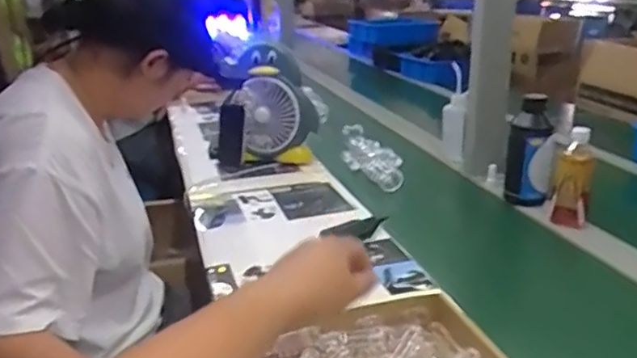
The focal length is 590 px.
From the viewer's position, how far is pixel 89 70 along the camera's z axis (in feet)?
2.842

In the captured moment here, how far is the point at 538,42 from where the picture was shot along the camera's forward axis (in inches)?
97.75

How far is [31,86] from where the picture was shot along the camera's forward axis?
843mm

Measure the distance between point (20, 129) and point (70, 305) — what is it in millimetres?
243

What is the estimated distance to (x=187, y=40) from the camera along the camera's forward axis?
98.9cm

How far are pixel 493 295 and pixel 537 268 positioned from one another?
10.1 centimetres

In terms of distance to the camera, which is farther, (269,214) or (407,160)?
(407,160)

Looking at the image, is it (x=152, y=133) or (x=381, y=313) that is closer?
(x=381, y=313)

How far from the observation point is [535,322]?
108.5 centimetres

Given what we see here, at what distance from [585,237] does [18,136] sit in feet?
3.059

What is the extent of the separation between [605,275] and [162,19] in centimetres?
85.5

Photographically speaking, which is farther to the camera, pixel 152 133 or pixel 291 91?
pixel 152 133

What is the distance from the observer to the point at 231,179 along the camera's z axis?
1392mm

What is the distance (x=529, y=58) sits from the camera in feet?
8.228

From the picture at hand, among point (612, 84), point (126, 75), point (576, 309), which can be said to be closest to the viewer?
point (126, 75)

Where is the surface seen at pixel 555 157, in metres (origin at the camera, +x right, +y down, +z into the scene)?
(0.469, -0.043, 1.175)

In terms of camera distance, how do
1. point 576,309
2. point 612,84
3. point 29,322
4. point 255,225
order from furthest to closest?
1. point 612,84
2. point 255,225
3. point 576,309
4. point 29,322

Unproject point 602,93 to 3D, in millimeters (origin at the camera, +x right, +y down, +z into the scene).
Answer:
(884, -267, 1848)

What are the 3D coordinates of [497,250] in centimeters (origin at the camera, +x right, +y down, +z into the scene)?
(35.8, 14.4, 118.7)

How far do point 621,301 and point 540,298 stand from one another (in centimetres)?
14.1

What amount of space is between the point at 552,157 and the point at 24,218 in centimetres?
94.3

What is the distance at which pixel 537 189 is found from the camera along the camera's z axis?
118.0 cm

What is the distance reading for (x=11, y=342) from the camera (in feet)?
2.343
